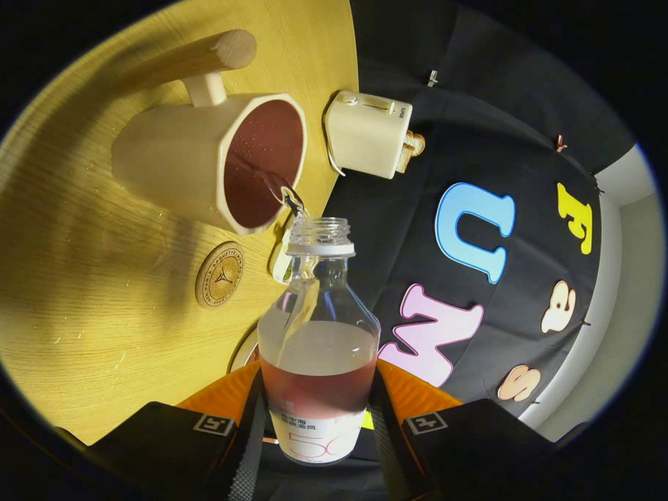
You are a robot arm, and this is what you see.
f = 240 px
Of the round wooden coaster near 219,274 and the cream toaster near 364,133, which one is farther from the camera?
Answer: The cream toaster
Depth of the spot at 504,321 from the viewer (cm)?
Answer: ~63.0 centimetres
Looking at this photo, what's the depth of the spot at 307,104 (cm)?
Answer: ~31.9 centimetres
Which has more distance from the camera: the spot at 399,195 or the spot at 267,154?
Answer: The spot at 399,195
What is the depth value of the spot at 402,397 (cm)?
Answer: ~8.6 centimetres
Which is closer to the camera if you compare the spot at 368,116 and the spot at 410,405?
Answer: The spot at 410,405
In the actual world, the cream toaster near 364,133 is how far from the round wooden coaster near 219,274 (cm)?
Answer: ~35.2 centimetres
